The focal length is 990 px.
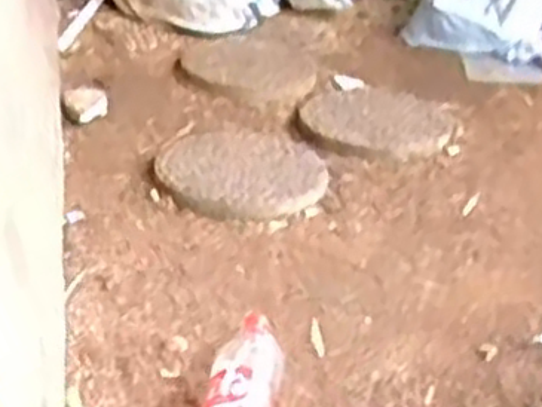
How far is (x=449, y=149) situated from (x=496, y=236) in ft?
1.13

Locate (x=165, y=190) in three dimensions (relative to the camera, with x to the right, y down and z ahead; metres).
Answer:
(-0.178, -0.021, 1.672)

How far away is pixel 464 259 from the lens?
1553 mm

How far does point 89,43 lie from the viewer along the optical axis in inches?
93.31

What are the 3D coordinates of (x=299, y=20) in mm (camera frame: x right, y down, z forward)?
(71, -471, 2597)

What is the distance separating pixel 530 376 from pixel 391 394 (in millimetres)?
185

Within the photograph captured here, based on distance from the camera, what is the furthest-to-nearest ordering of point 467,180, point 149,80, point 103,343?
point 149,80 > point 467,180 > point 103,343

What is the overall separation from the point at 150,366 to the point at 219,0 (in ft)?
4.24

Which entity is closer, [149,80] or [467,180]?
[467,180]

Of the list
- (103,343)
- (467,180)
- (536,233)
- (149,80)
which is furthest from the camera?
(149,80)

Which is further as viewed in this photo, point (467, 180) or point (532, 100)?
point (532, 100)

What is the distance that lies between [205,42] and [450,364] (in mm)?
1250

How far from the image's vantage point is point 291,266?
153.9 centimetres

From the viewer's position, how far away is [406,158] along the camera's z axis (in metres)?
1.89

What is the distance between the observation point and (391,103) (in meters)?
2.05

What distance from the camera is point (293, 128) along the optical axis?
6.498 feet

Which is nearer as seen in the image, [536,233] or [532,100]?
[536,233]

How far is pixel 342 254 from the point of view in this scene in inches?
61.98

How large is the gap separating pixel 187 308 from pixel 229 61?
0.93 m

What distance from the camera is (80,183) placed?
172.3 centimetres

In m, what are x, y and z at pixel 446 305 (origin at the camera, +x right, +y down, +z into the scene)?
(0.254, 0.148, 1.453)

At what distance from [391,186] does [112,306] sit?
61.4 cm

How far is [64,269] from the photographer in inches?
57.45
